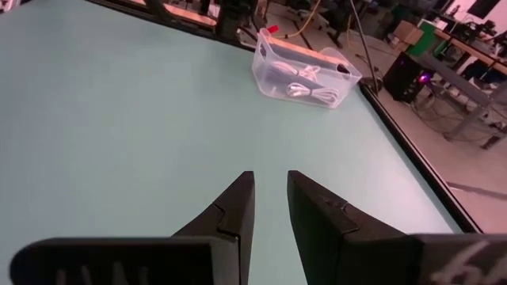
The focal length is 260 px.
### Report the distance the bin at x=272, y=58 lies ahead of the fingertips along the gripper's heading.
38.5 centimetres

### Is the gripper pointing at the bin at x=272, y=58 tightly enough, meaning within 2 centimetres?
No

